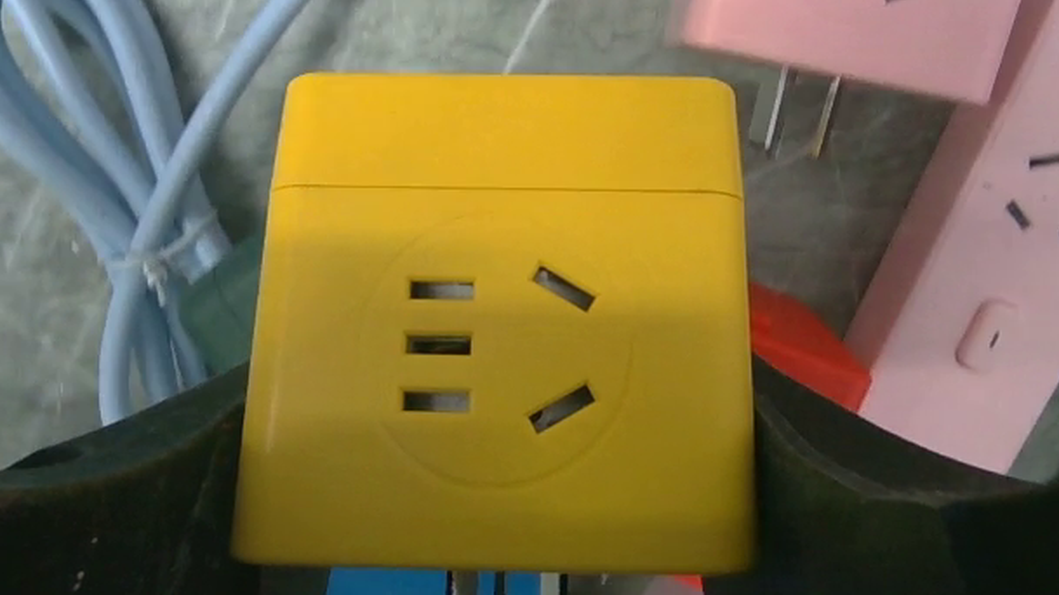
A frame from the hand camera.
Prompt: Would you mind estimating how wide the yellow cube socket located at x=494, y=317 is?
Response: 59 mm wide.

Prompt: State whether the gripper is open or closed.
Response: Partly open, around an object

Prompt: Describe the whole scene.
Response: A yellow cube-shaped socket with five slots fills the middle of the view, between the dark fingers of a gripper. Around it are a bundle of tied light blue cable, a pink plug with metal prongs, a pink power strip, and partly hidden red, green and blue items. They are on a grey surface with pale streaks.

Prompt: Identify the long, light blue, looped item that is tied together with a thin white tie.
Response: It is a bundled cable.

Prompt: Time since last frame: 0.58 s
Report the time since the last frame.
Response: The time since the last frame is 0.58 s.

